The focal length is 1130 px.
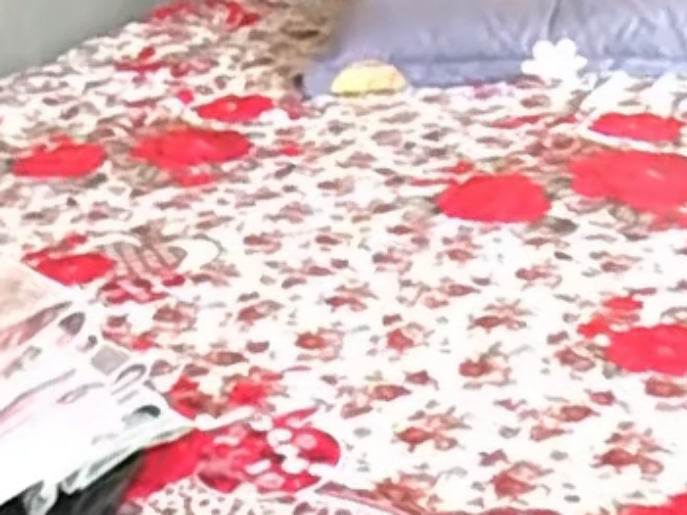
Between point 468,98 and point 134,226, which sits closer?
point 134,226

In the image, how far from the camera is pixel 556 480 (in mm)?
742

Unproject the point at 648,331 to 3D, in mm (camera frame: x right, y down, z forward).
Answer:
(243, 59, 898)

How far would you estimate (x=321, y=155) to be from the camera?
4.360 ft

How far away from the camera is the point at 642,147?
125.7 centimetres

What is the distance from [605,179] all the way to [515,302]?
11.35 inches

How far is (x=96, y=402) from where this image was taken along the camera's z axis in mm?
754

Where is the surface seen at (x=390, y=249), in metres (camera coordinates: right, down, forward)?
(0.045, -0.008, 1.077)

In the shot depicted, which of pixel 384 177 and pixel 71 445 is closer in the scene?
pixel 71 445

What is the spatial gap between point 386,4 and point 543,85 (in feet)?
0.924

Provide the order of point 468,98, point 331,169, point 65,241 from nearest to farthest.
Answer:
point 65,241
point 331,169
point 468,98

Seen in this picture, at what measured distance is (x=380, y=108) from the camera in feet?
4.809

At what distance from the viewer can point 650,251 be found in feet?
3.353

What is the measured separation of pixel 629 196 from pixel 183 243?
455mm

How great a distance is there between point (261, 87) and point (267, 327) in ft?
2.255

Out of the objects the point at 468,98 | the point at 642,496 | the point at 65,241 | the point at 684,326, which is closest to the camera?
the point at 642,496

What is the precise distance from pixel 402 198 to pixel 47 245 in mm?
368

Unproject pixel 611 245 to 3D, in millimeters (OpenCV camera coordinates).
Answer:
(248, -11, 1041)

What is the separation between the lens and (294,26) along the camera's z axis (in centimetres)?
181.6

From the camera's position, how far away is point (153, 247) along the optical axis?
3.703 ft

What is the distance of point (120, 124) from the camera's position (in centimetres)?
149.3

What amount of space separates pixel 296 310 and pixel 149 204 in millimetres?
325

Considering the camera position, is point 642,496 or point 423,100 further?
point 423,100
